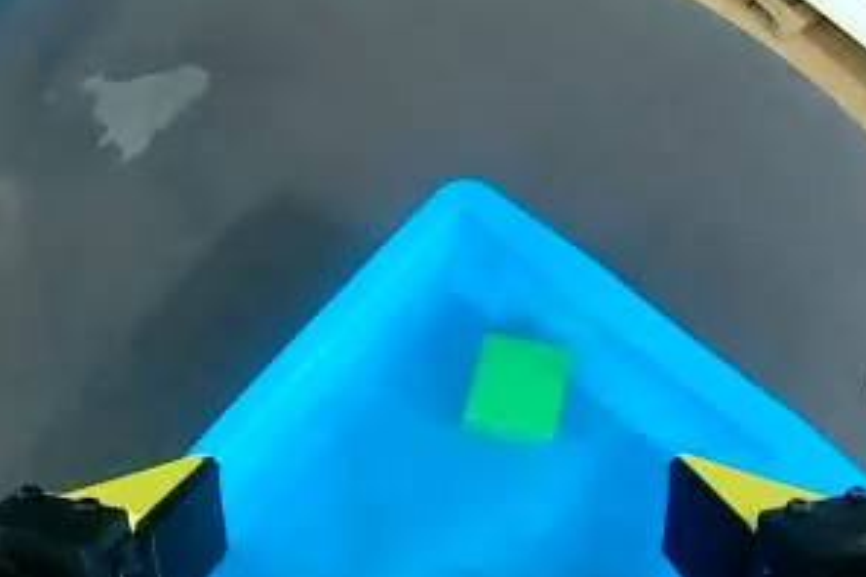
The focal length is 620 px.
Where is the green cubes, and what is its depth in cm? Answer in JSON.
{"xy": [513, 391], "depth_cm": 19.7}
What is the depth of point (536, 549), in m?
0.200
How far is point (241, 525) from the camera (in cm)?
19.4
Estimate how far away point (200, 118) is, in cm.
27.1
